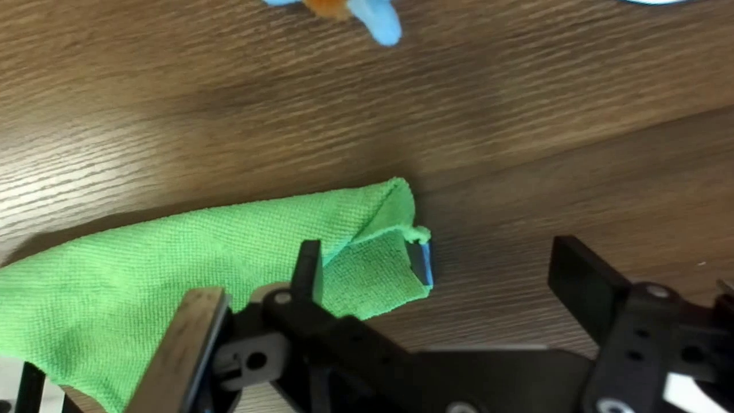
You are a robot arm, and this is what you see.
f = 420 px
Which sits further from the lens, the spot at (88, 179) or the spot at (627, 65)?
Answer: The spot at (88, 179).
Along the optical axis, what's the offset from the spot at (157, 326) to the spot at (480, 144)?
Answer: -4.4 cm.
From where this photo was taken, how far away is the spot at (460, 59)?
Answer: 16.8 cm.
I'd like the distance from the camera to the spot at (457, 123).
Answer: 18.1 cm.
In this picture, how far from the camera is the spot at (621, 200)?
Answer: 19.6 cm.
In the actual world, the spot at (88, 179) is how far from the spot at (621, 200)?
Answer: 25.3 cm.
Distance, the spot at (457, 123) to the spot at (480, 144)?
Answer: 1.5 cm.
